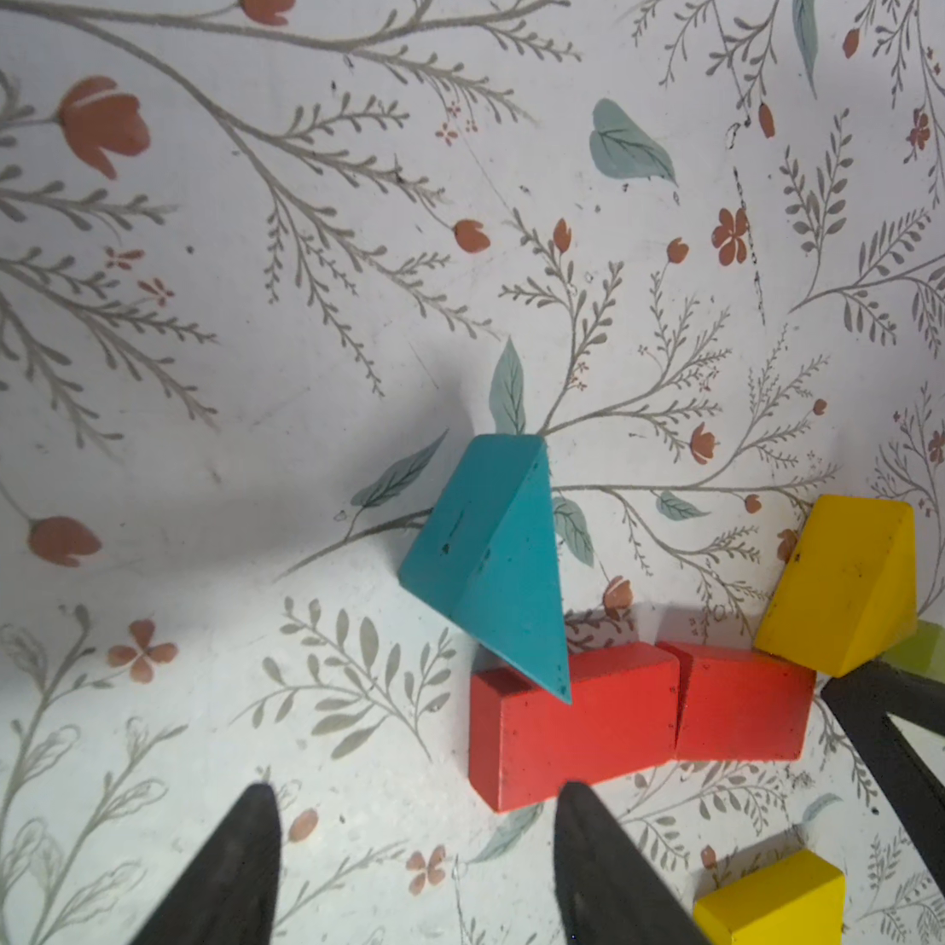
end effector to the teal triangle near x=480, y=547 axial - 3.8 cm
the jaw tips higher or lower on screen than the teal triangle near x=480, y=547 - lower
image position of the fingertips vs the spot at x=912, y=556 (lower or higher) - lower
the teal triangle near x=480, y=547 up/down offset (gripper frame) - up 2.4 cm
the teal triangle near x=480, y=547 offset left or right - right 1.1 cm
